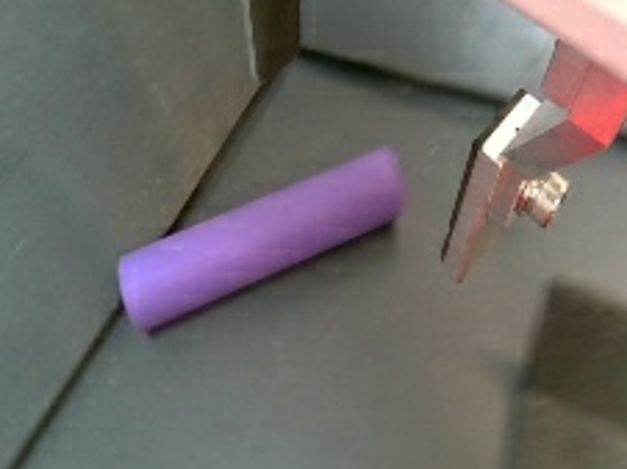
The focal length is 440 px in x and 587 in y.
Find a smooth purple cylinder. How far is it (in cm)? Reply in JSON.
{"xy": [176, 276], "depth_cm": 22.0}
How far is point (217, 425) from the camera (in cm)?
20.9
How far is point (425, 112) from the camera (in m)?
0.30
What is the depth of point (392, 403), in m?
0.21
